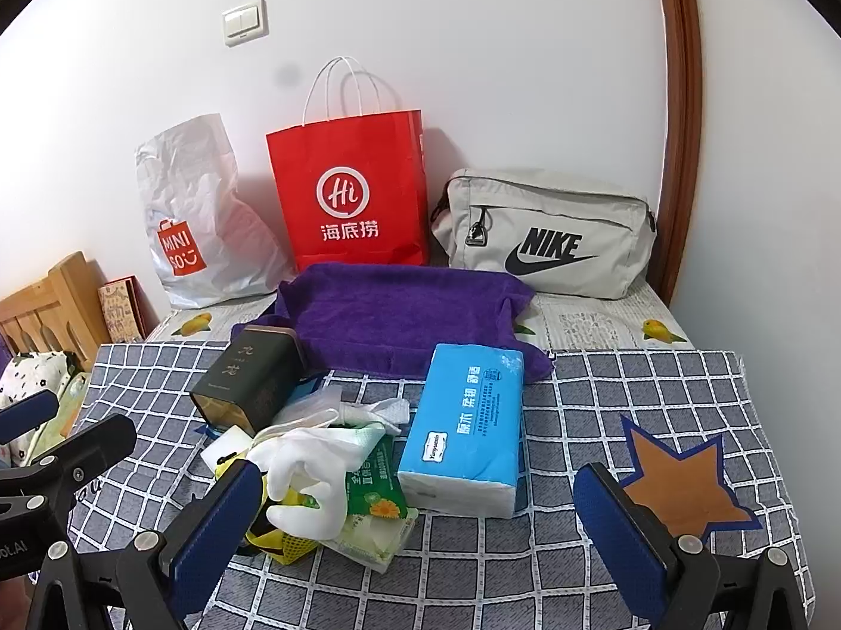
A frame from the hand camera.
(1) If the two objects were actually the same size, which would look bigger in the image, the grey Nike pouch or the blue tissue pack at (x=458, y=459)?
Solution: The blue tissue pack.
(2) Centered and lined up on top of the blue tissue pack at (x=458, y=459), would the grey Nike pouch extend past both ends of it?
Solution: Yes.
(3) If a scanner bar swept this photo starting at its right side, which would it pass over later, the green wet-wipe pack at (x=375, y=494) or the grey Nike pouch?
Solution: The green wet-wipe pack.
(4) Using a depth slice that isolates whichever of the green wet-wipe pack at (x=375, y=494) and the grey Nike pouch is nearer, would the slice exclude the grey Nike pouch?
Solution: Yes.
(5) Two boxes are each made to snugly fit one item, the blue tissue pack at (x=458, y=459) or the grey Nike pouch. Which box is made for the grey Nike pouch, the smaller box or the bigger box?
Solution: The bigger box.
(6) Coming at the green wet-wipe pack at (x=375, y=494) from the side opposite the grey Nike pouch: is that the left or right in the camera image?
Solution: Left.
